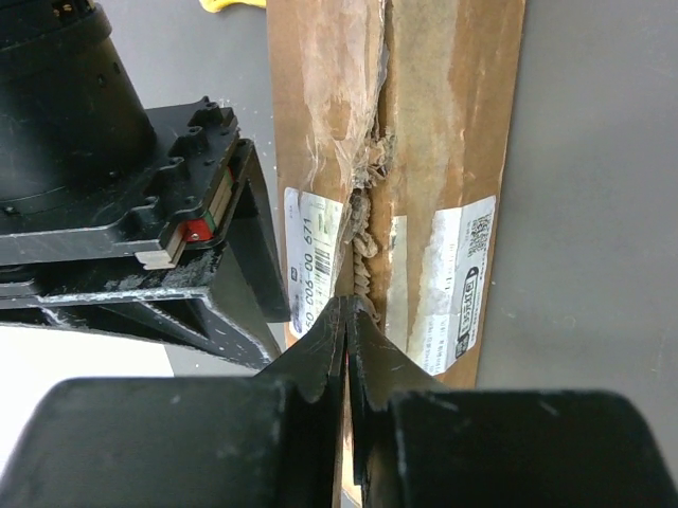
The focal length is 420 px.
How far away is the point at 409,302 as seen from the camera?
0.151 m

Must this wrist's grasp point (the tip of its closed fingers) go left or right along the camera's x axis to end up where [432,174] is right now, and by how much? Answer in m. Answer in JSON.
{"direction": "right", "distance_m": 0.028}

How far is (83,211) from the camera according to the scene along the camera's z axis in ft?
0.359

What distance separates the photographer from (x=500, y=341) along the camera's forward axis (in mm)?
207

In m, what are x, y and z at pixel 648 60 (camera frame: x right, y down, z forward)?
(0.103, -0.066, 0.138)

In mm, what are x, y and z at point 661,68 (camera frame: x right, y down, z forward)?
(106, -62, 137)

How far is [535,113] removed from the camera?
0.553 ft

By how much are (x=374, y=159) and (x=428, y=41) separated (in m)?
0.037

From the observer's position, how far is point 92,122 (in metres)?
0.110

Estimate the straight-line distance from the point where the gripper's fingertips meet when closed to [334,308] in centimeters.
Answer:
2.1

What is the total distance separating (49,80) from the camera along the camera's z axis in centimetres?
9.9

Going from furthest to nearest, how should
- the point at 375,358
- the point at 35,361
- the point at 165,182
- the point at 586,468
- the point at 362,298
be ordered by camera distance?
the point at 35,361 > the point at 362,298 > the point at 165,182 > the point at 375,358 > the point at 586,468

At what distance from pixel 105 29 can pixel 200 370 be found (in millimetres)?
498

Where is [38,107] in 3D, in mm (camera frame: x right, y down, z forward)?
(-75, -36, 100)

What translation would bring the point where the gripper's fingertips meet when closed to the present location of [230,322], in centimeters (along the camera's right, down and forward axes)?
(-3.7, 0.2, -1.7)

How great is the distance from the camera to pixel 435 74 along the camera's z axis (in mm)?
125

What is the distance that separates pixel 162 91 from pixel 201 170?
1.142ft

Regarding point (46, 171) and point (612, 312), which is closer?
point (46, 171)

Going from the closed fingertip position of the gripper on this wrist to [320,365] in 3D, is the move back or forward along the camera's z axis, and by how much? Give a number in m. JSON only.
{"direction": "back", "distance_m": 0.064}

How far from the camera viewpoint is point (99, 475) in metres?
0.030

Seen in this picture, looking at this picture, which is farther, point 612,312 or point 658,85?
point 612,312

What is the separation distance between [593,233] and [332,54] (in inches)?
4.81

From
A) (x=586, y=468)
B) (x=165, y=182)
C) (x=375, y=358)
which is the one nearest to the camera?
(x=586, y=468)

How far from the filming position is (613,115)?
14.9cm

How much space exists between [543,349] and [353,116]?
14.1 centimetres

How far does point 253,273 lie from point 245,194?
0.039 metres

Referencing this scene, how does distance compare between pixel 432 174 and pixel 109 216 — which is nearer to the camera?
pixel 109 216
